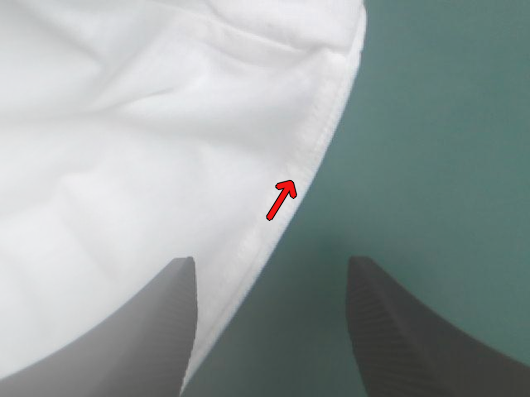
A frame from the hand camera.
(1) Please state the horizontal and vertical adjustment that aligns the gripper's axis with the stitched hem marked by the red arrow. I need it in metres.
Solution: 0.008 metres right and 0.022 metres up.
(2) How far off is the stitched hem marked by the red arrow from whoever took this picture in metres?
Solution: Around 0.143 metres.
